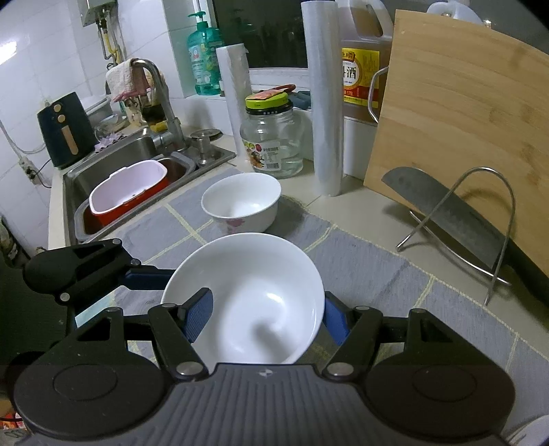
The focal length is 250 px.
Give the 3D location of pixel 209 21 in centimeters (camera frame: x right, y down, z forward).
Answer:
(-17.3, -65.6, 56.2)

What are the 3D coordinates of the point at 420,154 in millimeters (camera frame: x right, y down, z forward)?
(180, -93, 246)

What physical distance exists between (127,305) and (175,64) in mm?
742

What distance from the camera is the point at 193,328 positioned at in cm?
10.7

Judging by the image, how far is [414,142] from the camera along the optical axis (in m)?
0.248

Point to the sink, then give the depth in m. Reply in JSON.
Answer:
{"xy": [113, 165], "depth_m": 0.869}

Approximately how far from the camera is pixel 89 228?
0.487m

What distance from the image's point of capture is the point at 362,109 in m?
0.350

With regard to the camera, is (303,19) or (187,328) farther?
(303,19)

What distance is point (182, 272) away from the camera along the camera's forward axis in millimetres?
166

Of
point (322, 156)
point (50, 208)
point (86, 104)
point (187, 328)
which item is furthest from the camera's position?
point (86, 104)

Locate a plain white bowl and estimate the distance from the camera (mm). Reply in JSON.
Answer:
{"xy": [254, 302], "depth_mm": 178}

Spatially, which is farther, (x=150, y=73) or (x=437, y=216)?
(x=150, y=73)

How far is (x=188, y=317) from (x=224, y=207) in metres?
0.289

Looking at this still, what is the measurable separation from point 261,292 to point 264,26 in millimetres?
676

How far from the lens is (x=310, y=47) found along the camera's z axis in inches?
10.12

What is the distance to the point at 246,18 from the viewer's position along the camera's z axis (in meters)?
0.522

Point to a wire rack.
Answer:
(480,240)

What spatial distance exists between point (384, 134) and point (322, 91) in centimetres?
9.9

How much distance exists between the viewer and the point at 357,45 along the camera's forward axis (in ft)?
0.930
